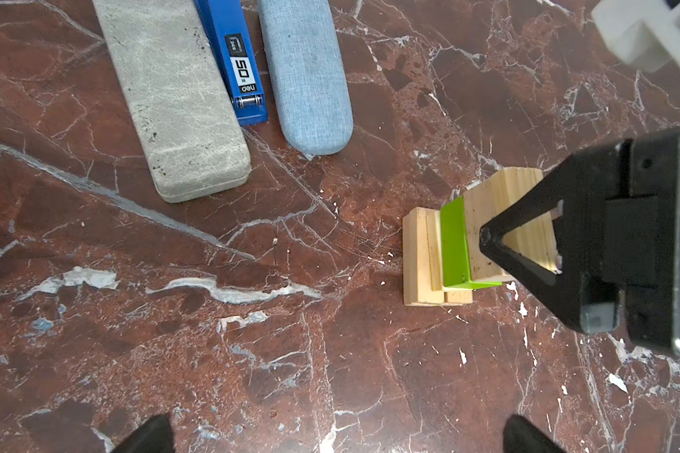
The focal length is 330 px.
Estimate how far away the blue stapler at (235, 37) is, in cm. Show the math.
Actual size ≈ 3.0 cm
Endpoints: (210, 44), (249, 34)
Size in pixels = √((249 - 210)² + (44 - 34)²) = 40 px
Distance from the camera = focal length · actual size / size in pixels = 330 · 3.0 / 40 = 24.8 cm
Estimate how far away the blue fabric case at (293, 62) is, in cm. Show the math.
Actual size ≈ 6.1 cm
Endpoints: (268, 68), (340, 52)
Size in pixels = √((340 - 268)² + (68 - 52)²) = 74 px
Distance from the camera = focal length · actual size / size in pixels = 330 · 6.1 / 74 = 27.2 cm
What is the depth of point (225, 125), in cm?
23.7
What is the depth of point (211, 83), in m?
0.239
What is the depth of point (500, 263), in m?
0.180
